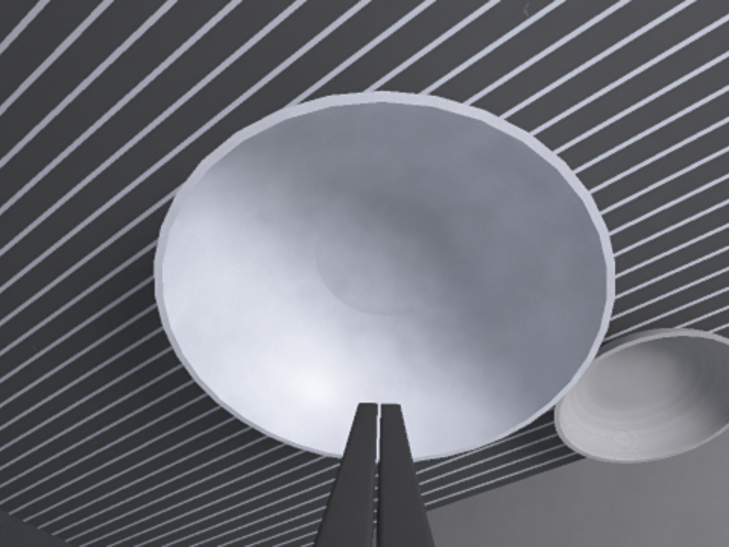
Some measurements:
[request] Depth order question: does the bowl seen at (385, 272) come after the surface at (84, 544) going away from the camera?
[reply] Nope.
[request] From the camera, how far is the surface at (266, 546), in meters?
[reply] 0.392 meters.
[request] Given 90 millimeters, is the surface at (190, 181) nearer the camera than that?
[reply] Nope.
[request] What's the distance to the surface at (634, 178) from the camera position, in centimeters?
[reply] 19.1 centimeters.
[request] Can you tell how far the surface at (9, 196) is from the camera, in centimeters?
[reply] 21.7 centimeters.
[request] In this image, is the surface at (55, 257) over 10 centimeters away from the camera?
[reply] Yep.
